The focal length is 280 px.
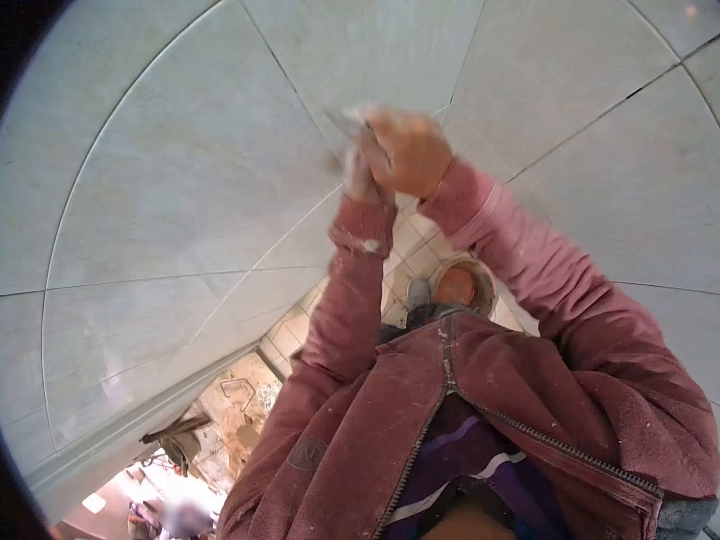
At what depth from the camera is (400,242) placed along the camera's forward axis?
1193 mm

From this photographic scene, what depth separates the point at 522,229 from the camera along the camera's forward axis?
221 mm

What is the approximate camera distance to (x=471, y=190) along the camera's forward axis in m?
0.225

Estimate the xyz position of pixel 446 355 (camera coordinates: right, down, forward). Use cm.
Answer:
(9.0, 9.2, 27.6)

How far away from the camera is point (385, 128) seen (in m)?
0.198

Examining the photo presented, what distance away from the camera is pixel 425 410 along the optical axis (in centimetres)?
20.6

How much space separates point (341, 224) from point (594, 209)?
36.1 cm

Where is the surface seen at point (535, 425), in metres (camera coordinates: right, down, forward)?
(0.113, 0.105, 0.135)

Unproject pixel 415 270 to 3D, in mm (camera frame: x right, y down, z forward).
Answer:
(241, 3, 1190)

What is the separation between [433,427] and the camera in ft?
0.633

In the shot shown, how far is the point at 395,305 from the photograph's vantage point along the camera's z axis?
1.189m

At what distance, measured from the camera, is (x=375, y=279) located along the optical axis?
338mm

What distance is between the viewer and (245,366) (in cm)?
124.3
